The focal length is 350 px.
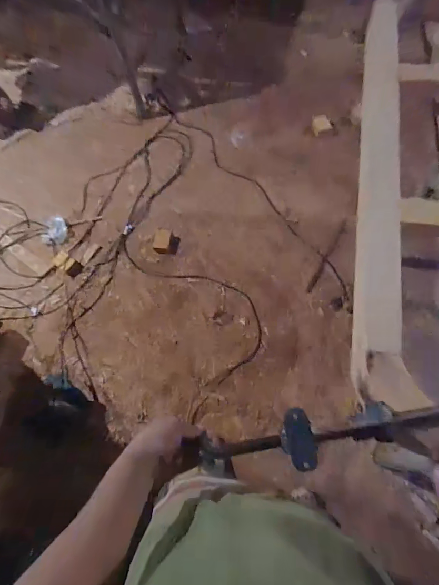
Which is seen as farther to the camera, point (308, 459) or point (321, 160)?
point (321, 160)

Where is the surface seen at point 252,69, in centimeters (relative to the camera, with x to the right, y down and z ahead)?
(17.2, -116.7, 180.5)

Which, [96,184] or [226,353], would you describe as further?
[96,184]

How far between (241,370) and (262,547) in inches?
43.10

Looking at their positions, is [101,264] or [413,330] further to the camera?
[101,264]

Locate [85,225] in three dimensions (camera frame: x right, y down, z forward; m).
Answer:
(-0.670, -0.332, 1.721)

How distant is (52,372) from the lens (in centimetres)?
143.3

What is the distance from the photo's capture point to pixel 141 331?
4.989ft

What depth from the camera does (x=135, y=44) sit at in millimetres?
1741

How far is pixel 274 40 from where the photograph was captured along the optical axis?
1.700 meters

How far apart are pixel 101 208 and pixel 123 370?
0.865 m

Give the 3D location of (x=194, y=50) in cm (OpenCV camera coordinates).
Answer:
(-13.0, -126.0, 180.0)

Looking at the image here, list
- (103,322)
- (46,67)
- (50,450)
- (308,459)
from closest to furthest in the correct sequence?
1. (308,459)
2. (50,450)
3. (103,322)
4. (46,67)

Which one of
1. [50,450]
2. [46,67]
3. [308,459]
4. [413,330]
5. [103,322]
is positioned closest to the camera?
[308,459]

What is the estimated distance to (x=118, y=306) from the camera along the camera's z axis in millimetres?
1559

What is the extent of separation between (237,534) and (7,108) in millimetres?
2349

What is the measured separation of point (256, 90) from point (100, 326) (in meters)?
1.464

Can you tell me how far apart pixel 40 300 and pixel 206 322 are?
774 millimetres

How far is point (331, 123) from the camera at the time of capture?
167.2 cm

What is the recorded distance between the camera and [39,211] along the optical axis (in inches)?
72.00

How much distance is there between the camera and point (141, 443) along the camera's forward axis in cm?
47.6

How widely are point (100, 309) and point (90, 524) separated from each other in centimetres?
125.1

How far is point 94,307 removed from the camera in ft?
5.126
